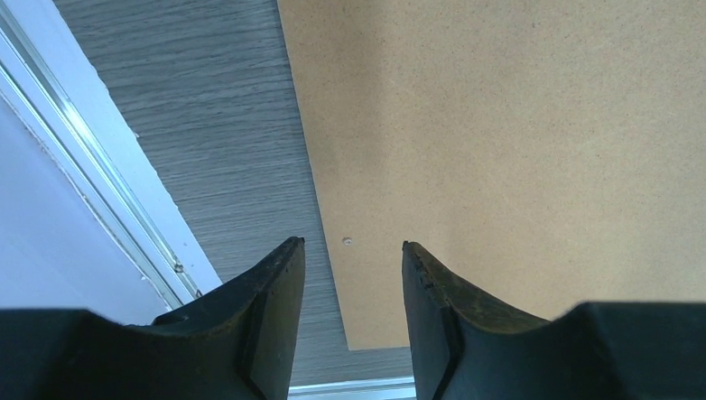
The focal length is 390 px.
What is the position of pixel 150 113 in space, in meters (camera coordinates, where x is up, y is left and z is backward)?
(0.038, 0.089, -0.170)

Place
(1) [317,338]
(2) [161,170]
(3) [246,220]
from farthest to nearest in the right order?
(1) [317,338] → (3) [246,220] → (2) [161,170]

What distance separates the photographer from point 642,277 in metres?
0.246

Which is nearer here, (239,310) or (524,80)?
(239,310)

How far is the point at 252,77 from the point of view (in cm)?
16.0

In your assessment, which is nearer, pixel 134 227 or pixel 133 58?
pixel 133 58

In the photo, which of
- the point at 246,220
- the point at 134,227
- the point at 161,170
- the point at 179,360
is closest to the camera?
the point at 179,360

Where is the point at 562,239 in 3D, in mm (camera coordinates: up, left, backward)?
(-23, -120, -222)

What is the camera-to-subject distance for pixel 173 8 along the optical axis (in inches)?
5.60

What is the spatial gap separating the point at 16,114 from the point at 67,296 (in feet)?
0.367

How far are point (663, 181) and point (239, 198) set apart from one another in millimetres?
216

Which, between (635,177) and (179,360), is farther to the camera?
(635,177)

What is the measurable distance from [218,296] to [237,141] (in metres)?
0.105

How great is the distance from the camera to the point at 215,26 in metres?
0.147

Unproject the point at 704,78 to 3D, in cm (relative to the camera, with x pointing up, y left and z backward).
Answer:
(5.1, -14.6, -15.8)

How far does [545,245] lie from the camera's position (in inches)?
8.85

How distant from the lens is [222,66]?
157 mm

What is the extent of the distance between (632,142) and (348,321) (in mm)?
201

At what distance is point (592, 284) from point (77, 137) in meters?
0.313

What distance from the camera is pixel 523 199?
20.1 centimetres

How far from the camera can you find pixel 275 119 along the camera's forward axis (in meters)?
0.173

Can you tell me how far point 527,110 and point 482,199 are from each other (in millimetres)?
52

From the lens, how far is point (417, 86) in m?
0.161
